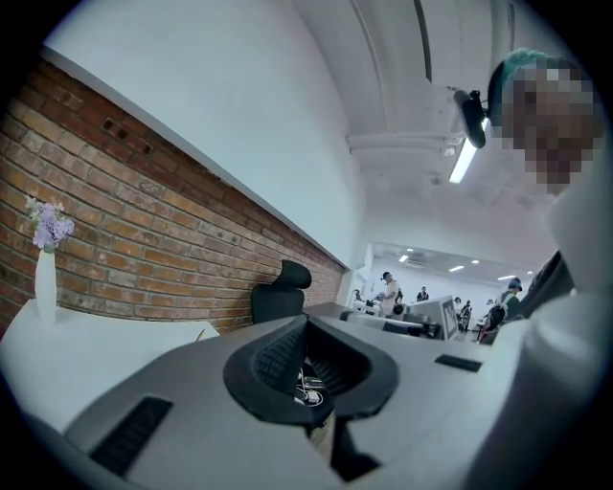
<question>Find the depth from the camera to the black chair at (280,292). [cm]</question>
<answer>96.1 centimetres</answer>
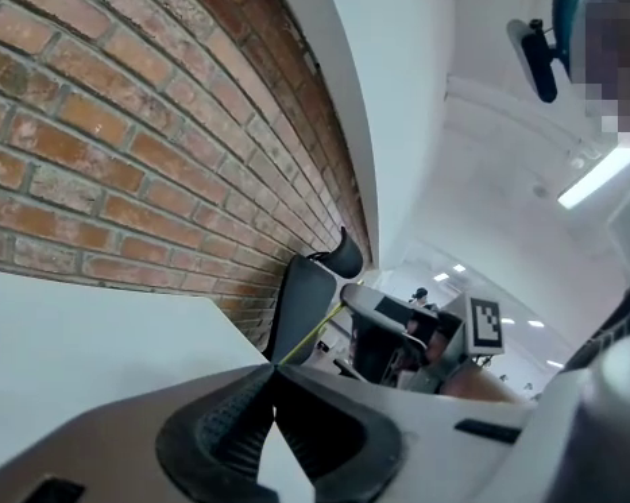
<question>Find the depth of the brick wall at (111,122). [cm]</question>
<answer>18.6 centimetres</answer>
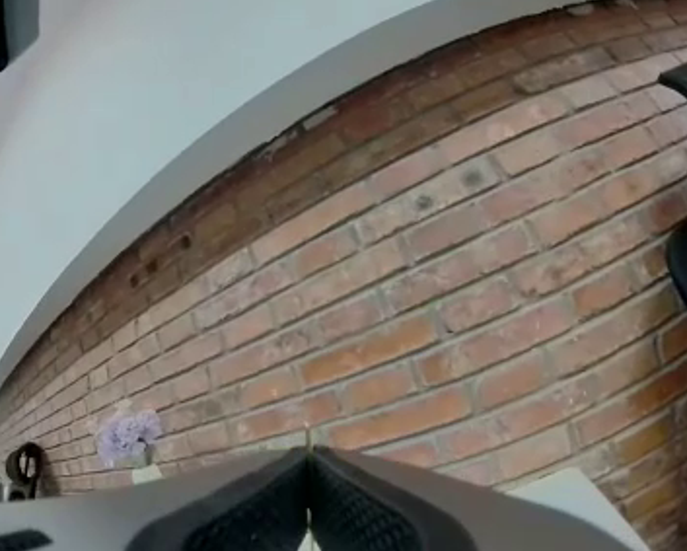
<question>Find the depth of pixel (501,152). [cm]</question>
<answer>44.2 centimetres</answer>
